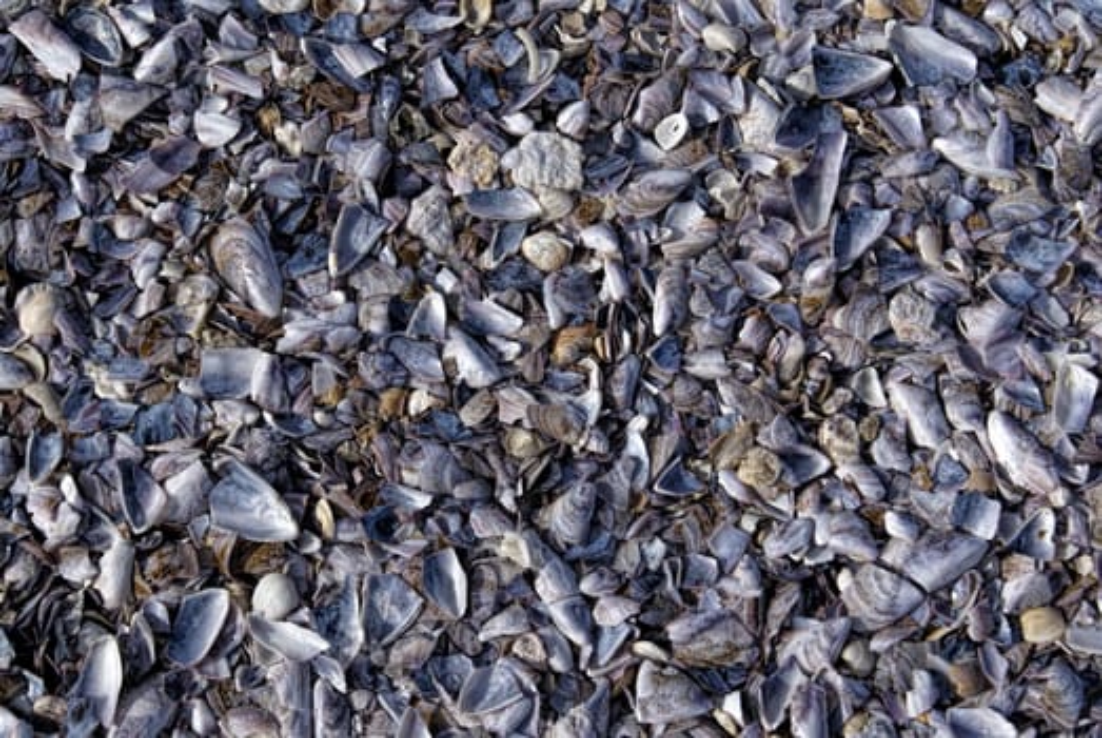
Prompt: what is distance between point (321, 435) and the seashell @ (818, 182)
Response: 24.2 cm

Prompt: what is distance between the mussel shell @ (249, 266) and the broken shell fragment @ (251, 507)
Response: 10.4 cm

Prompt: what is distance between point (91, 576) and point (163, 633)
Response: 4.0 cm

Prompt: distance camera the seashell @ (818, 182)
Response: 89.9 cm

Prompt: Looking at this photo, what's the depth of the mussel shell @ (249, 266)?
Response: 88.7 cm

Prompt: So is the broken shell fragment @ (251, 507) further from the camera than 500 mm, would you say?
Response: yep

